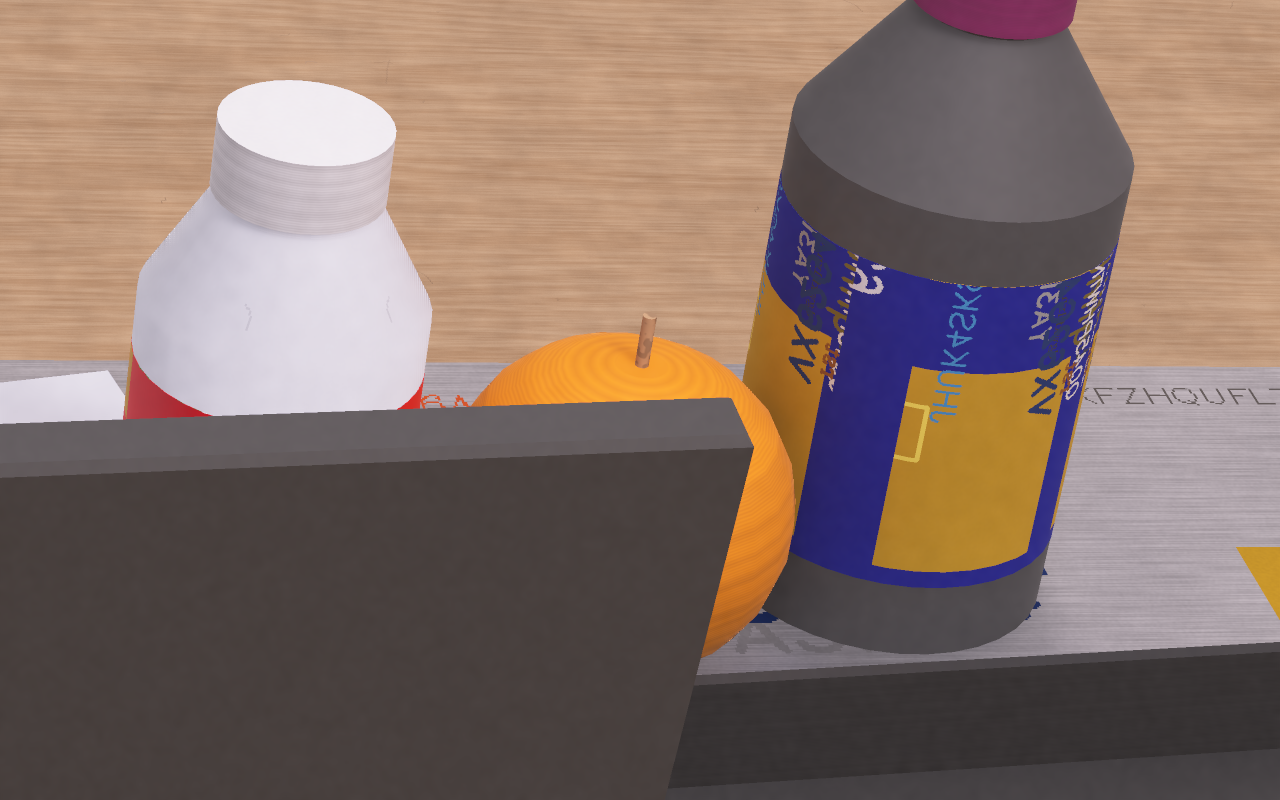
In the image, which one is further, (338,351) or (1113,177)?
(1113,177)

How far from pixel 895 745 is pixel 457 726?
13.24 inches

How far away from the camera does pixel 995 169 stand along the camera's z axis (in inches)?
31.95

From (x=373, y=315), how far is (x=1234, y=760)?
7.32 inches

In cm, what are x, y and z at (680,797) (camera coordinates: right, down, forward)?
(0.7, 6.9, 80.3)

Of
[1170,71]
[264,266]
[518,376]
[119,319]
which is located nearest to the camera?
[264,266]

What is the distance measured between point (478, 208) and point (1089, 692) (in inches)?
83.41

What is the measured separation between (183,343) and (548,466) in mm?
308

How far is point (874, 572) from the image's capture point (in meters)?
0.85

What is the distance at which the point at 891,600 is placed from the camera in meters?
0.85

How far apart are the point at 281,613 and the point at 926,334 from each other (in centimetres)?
36.6

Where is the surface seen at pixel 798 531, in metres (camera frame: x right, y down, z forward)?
(0.029, 0.024, 0.852)

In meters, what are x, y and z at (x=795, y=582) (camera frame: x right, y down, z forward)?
(0.029, 0.034, 0.856)

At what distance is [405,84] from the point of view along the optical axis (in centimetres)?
305.8

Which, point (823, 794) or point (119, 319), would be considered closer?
point (823, 794)

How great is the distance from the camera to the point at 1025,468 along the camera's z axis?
0.84 metres

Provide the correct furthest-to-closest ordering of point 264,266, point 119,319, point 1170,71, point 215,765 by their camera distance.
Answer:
point 1170,71, point 119,319, point 264,266, point 215,765

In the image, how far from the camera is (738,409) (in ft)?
2.68

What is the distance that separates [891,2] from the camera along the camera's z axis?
327.6 cm

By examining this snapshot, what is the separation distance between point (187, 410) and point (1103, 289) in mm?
176

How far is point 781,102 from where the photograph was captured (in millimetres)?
3116

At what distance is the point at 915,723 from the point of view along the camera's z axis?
2.669 ft

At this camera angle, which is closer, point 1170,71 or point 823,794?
point 823,794
